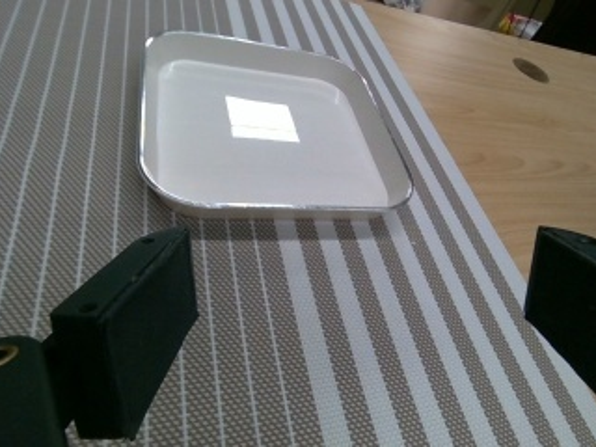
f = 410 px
need distance the spot at pixel 591,356 to the spot at pixel 494,140
Use centimetres. Reply in plain English. Answer: In the real scene, the spot at pixel 591,356 and the spot at pixel 494,140 are separated by 30.0cm, point to point.
need distance the spot at pixel 114,84 to the spot at pixel 263,395
Use centimetres. Reply in plain English. Answer: In the real scene, the spot at pixel 114,84 and the spot at pixel 263,395 are separated by 19.8cm, point to point.
need distance the spot at pixel 408,226 to the spot at pixel 38,155
Use centimetres. Reply in plain English. Answer: In the real scene, the spot at pixel 408,226 and the spot at pixel 38,155 are separated by 19.8cm, point to point.
Of the spot at pixel 263,395 and the spot at pixel 362,135, which one is farther from the camera? Reply in plain English. Answer: When the spot at pixel 362,135 and the spot at pixel 263,395 are compared by camera distance, the farther is the spot at pixel 362,135.
Need the closer of the spot at pixel 494,140 and the spot at pixel 114,84 to the camera. Reply in plain English. Answer: When the spot at pixel 494,140 and the spot at pixel 114,84 are compared by distance to the camera, the closer is the spot at pixel 114,84.
depth check: the spot at pixel 591,356 vs the spot at pixel 408,226, which is farther
Reply in plain English. Answer: Comparing the spot at pixel 408,226 and the spot at pixel 591,356, the more distant object is the spot at pixel 408,226.
